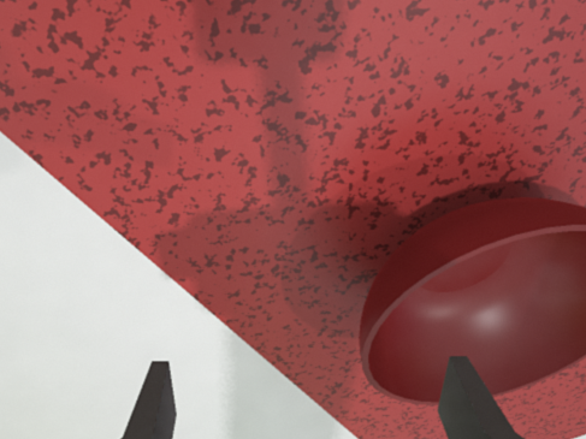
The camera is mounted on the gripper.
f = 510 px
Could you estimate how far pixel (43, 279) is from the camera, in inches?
9.1
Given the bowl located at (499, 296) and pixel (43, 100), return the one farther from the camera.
bowl located at (499, 296)
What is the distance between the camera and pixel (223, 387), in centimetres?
32.4
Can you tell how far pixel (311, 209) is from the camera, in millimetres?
232
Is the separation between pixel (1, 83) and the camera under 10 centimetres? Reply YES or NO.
NO
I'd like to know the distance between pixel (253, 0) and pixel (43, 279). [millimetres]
157
